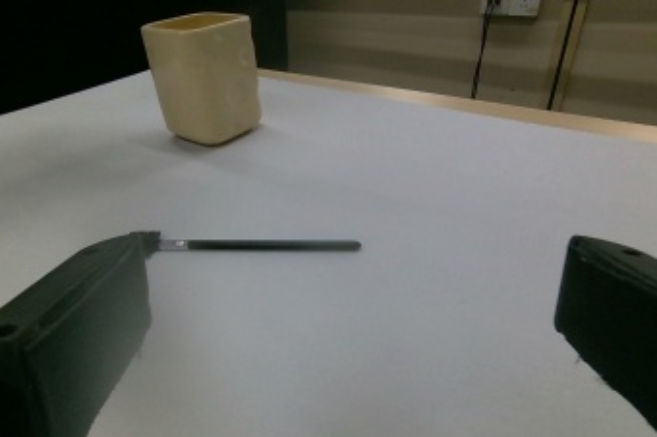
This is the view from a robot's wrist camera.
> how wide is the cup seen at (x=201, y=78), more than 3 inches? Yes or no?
Yes.
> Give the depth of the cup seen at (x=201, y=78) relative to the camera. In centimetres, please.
Roughly 37.6 centimetres from the viewpoint.
